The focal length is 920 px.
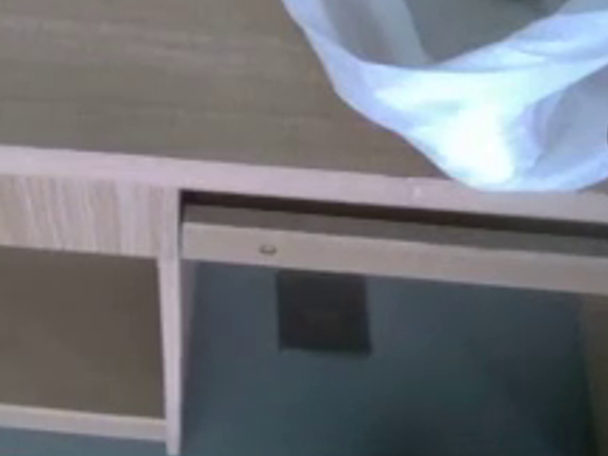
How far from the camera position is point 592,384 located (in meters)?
1.143

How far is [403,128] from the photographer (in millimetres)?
422

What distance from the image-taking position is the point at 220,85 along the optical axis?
46.8 cm

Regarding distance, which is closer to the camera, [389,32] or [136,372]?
[389,32]

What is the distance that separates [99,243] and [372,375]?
2.088 feet

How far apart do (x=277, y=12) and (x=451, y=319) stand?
0.747 m

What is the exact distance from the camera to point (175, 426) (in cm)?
94.5

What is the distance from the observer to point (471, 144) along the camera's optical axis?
419 millimetres

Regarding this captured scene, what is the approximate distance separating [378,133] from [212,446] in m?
0.688

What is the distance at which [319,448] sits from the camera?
108.5cm

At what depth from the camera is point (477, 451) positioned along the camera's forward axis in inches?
43.60

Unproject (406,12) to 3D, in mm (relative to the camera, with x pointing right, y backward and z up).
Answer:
(52, -486, 111)

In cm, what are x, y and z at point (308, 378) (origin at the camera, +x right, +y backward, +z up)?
(0.1, -112.2, -17.7)

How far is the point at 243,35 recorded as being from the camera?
1.594 feet

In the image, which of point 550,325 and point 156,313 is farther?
point 550,325

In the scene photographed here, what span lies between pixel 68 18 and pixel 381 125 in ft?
0.583

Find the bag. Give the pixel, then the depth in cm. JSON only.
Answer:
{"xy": [502, 99], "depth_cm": 40.7}

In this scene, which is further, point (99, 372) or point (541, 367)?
point (541, 367)
